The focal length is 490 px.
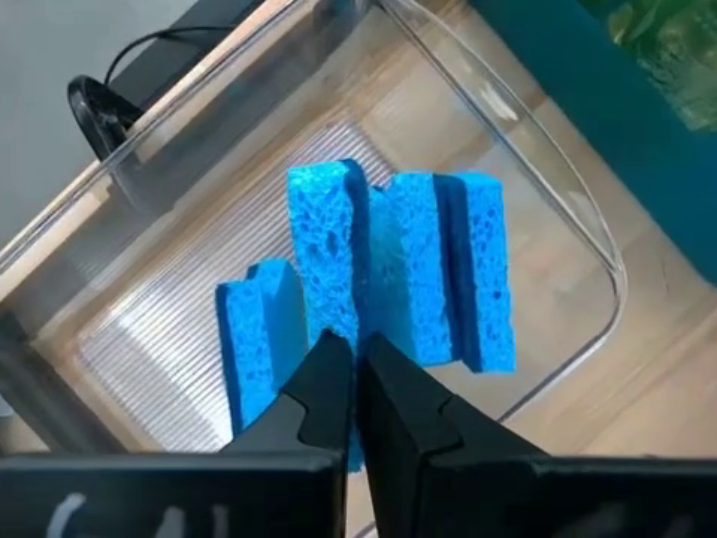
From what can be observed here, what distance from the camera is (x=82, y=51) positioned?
107.8 cm

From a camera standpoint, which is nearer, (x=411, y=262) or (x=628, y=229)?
(x=411, y=262)

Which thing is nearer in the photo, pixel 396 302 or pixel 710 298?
pixel 396 302

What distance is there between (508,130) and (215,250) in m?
0.170

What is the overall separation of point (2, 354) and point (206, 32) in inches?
19.03

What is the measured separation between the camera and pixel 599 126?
0.252 meters

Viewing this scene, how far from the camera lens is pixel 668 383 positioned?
10.86 inches

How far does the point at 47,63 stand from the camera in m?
1.075

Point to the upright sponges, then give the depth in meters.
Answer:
(395, 292), 0.166 meters

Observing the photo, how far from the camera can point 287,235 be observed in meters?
0.260

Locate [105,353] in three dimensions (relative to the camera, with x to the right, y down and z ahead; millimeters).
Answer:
(-142, 47, 259)

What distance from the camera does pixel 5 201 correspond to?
1.074m

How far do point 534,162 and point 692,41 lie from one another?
89mm

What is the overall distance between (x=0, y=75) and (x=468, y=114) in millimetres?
1268

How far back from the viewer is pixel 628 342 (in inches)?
10.80

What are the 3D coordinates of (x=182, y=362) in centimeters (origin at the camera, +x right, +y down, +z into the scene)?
(-9.8, 5.2, 26.1)

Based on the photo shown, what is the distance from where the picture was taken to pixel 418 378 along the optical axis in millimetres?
82

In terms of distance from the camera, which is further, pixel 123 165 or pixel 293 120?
pixel 293 120
